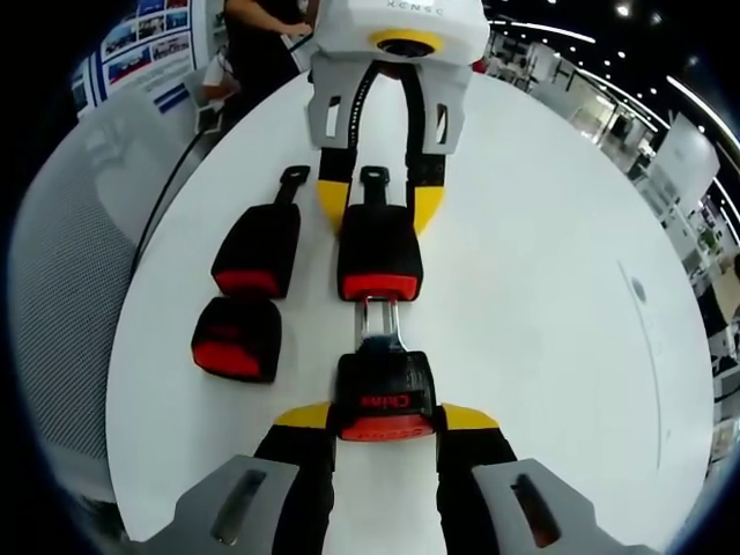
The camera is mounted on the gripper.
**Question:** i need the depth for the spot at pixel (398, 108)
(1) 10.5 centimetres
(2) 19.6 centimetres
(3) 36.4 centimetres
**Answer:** 3

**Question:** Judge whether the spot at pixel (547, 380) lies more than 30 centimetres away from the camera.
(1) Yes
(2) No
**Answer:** 2

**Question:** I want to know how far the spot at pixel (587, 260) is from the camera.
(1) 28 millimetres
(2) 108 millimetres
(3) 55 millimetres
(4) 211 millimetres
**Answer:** 4

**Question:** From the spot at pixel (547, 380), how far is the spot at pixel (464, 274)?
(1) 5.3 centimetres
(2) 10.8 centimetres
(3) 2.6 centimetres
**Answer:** 2

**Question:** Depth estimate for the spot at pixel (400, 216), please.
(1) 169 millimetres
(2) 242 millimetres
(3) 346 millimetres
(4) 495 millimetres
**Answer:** 1

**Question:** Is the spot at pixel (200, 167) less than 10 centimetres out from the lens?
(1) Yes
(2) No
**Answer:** 2

